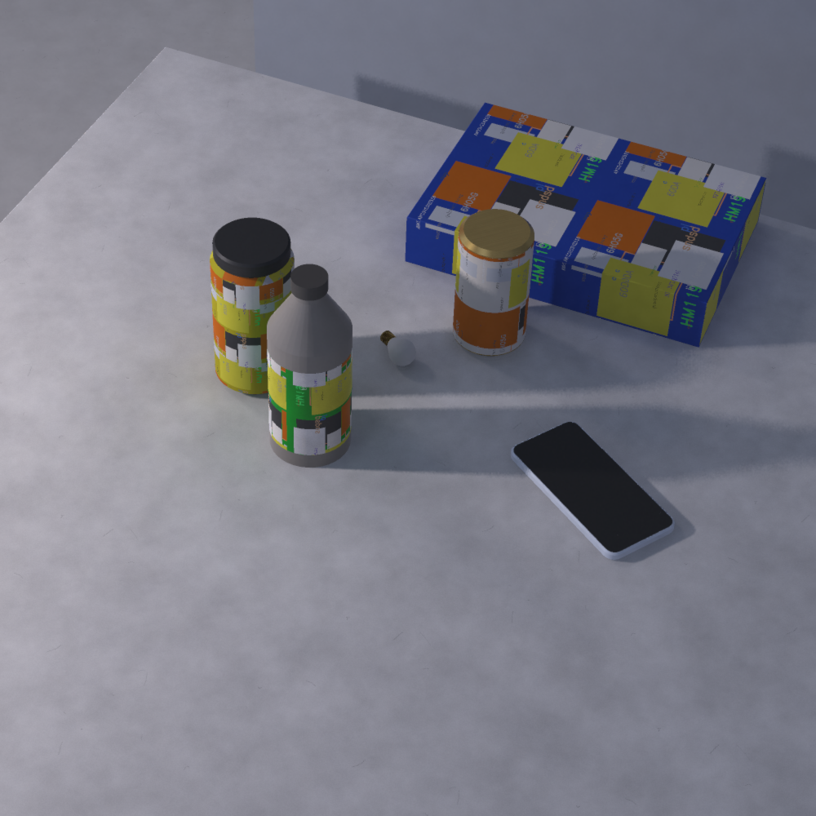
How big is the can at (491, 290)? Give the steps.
Actual span: about 13.2 cm
Edges: (486, 355), (498, 209)
Span in the image = sqrt((498 - 486)^2 + (355 - 209)^2) = 146 px
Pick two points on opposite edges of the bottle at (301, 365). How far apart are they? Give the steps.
Actual span: about 6.8 cm
Edges: (268, 365), (352, 365)
Span in the image = 352 - 268 = 84 px
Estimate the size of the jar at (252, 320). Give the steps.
Actual span: about 15.7 cm
Edges: (252, 217), (252, 393)
Span in the image = 393 - 217 = 176 px
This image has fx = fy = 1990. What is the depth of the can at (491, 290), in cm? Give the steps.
Depth = focal length * actual span / span in the image = 1990 * 13.2 / 146 = 179.9 cm
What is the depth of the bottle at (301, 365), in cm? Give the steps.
Depth = focal length * actual span / span in the image = 1990 * 6.8 / 84 = 161.1 cm
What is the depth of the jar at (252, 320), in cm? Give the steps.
Depth = focal length * actual span / span in the image = 1990 * 15.7 / 176 = 177.5 cm
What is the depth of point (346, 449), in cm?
169.3
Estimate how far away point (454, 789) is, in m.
1.451
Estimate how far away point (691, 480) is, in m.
1.684
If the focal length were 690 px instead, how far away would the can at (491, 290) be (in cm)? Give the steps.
Depth = focal length * actual span / span in the image = 690 * 13.2 / 146 = 62.4 cm
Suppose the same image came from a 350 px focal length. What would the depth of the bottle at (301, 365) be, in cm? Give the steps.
Depth = focal length * actual span / span in the image = 350 * 6.8 / 84 = 28.3 cm
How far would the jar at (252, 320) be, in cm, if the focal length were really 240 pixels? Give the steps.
Depth = focal length * actual span / span in the image = 240 * 15.7 / 176 = 21.4 cm
